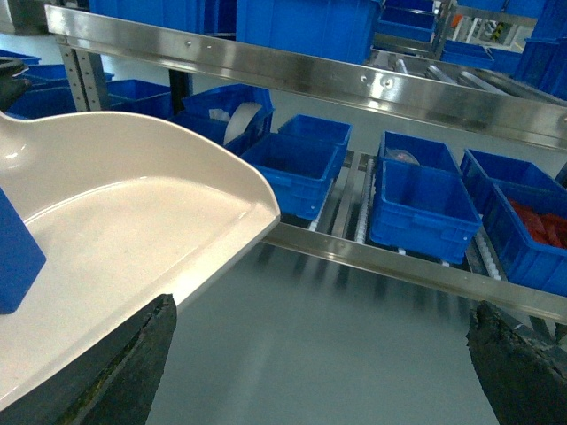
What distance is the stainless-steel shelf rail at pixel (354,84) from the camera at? 32.7 in
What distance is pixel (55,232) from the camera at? 10.3 in
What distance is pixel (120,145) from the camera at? 11.5 in
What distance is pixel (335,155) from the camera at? 56.0 in
